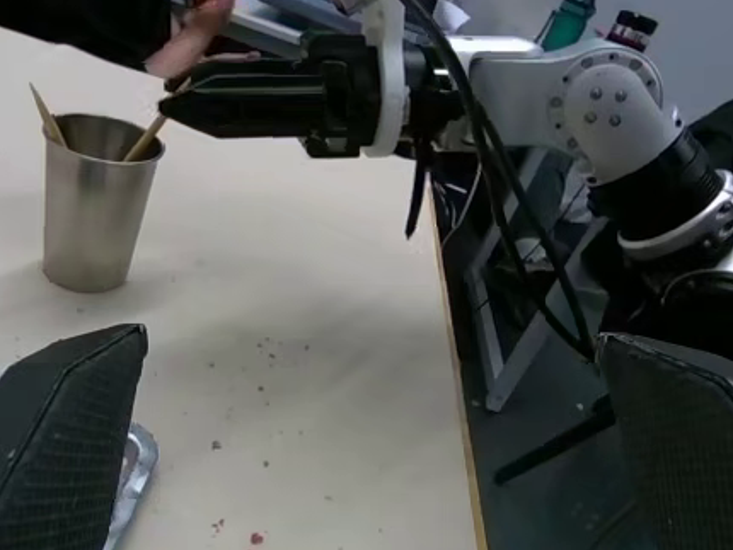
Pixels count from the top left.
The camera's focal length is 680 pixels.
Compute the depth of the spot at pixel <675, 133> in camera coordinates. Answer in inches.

Around 13.8 inches

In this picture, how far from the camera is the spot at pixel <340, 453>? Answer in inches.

Around 13.0 inches

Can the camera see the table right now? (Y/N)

Y

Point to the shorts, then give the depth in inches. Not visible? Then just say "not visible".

not visible

